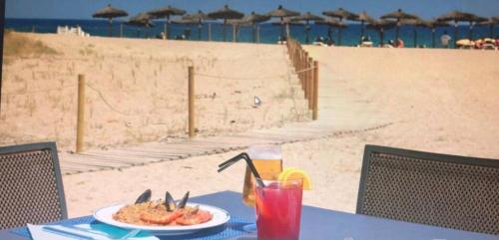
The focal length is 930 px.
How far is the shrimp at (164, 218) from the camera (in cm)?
148.8
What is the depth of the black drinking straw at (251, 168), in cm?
152.4
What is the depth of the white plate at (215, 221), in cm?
148.1
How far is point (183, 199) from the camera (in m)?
1.564
